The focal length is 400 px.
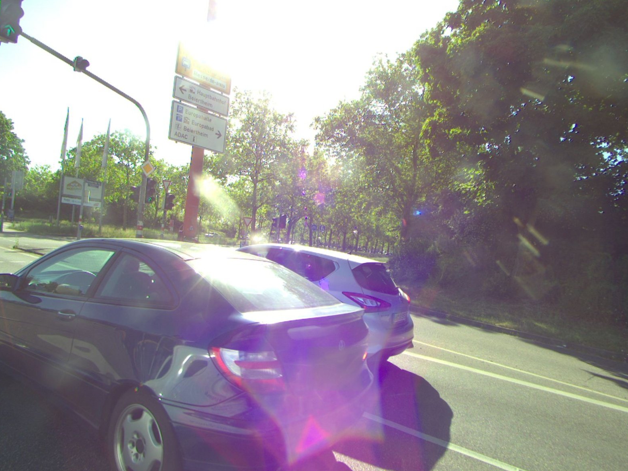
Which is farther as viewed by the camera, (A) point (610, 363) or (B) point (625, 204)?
(B) point (625, 204)

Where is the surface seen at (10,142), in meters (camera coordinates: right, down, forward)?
(-43.41, -12.78, 56.20)

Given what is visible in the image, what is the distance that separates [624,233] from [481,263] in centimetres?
462

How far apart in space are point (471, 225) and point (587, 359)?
9.16 meters

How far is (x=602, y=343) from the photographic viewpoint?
9.47 m

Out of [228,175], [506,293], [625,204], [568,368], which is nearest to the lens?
[568,368]

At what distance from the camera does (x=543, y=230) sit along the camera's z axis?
17.8 m

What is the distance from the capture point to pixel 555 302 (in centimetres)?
1237

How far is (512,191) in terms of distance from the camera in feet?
41.0

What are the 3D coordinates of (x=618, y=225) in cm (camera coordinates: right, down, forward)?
(1080, -35, 1434)

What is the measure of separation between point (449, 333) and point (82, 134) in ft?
124

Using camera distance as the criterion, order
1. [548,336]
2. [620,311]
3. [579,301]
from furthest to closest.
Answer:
1. [579,301]
2. [620,311]
3. [548,336]

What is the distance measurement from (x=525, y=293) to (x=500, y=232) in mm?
3754

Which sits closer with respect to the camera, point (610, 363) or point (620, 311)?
point (610, 363)

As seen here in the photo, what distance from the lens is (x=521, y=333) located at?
400 inches

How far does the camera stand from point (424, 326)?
5.46 m

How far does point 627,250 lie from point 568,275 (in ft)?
11.8

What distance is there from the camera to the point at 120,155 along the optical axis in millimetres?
37436

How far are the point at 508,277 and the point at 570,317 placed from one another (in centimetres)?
234

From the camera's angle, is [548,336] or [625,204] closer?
[548,336]

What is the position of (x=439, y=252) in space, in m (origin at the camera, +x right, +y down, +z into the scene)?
(5.10, 0.69, 16.20)

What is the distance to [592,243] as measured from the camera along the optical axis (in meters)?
13.7

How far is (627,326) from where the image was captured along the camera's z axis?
1086 centimetres
